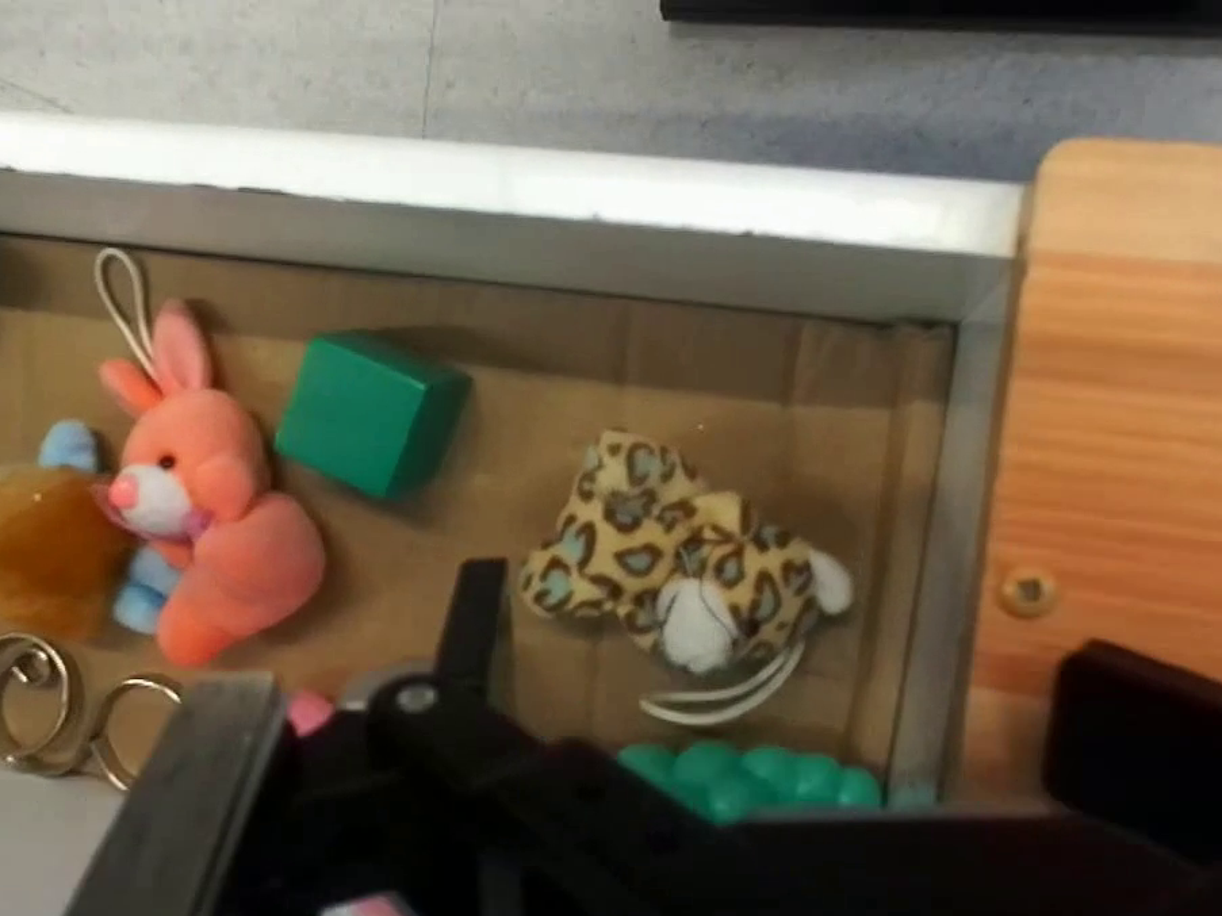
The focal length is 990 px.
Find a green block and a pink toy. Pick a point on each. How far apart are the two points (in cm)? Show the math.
Green block: at (378, 401), depth ≈ 23.1 cm
Pink toy: at (228, 529), depth ≈ 24.3 cm
Offset in the image plane ≈ 5.0 cm
Depth offset = 24.3 - 23.1 = 1.2 cm
Straight-line distance = √(offset in the image plane² + depth offset²) = √(5.0² + 1.2²) = 5.1 cm
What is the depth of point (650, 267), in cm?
19.9
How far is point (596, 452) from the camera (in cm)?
22.1
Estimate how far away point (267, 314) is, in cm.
25.7
